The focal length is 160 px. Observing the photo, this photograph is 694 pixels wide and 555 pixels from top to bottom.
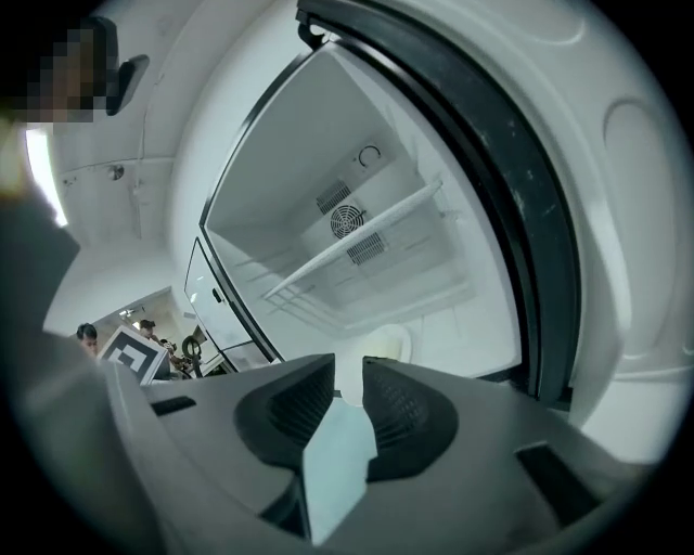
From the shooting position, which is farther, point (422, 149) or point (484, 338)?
point (484, 338)

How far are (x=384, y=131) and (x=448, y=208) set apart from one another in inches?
8.79

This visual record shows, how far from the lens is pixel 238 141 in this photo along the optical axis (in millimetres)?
161

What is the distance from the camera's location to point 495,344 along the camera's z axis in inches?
5.92

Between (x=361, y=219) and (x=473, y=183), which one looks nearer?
(x=473, y=183)

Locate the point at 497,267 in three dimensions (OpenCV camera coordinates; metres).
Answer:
(0.120, -0.008, 0.105)

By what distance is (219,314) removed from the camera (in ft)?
3.90

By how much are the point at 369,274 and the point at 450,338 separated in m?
0.22

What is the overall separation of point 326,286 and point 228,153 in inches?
14.07

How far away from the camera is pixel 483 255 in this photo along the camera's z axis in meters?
0.13

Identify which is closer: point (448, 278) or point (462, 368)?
point (462, 368)

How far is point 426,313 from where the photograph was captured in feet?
0.99

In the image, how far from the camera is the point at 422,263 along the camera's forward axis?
318 mm

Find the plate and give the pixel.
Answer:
(390, 345)

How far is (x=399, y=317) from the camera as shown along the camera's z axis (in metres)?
0.36

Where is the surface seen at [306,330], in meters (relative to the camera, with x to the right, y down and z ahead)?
(-0.098, 0.124, 0.364)

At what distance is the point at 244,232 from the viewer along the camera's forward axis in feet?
1.08

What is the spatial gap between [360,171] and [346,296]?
29.6cm
